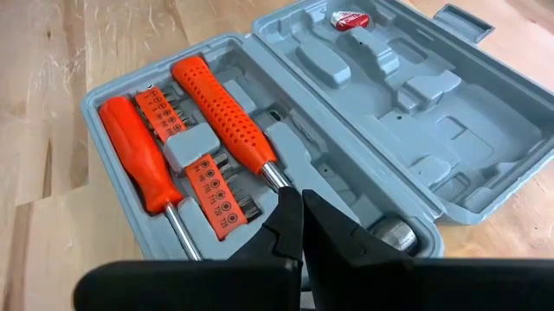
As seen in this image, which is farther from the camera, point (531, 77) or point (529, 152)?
point (531, 77)

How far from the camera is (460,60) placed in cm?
20.7

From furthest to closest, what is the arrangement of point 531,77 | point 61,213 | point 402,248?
point 531,77 > point 61,213 > point 402,248

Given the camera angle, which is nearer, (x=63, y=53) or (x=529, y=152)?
(x=529, y=152)

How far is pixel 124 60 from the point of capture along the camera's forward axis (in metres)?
0.24

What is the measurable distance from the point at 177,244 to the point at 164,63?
130 mm

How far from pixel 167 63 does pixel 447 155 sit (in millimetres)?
200

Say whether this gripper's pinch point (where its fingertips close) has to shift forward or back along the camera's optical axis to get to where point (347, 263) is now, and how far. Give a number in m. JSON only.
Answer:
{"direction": "back", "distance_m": 0.051}

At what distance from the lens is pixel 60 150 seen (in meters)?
0.19

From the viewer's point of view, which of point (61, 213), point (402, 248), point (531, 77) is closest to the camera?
point (402, 248)

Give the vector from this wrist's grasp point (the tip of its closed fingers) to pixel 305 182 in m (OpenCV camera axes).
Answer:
(0.005, -0.003, 0.048)

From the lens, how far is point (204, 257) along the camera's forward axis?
0.450 feet

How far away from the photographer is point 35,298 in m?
0.14

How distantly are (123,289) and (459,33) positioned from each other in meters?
0.26

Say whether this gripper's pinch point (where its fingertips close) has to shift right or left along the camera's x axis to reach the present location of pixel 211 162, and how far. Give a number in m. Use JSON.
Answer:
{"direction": "left", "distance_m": 0.049}

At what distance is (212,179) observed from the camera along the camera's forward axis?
159 mm

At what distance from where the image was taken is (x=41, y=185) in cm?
17.7

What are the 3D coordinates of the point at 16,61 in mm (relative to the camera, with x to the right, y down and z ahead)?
(-221, -80, 237)

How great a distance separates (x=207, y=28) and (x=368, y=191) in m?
0.21

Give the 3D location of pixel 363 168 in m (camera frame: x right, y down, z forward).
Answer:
(0.047, 0.007, 0.154)

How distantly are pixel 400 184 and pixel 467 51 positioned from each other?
131 millimetres

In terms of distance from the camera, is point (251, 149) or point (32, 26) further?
point (32, 26)

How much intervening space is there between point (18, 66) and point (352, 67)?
0.911 feet

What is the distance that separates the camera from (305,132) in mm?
176

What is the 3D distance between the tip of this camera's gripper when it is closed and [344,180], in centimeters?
6.3

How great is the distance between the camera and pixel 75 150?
7.49 inches

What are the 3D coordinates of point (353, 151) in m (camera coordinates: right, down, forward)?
(0.044, -0.002, 0.160)
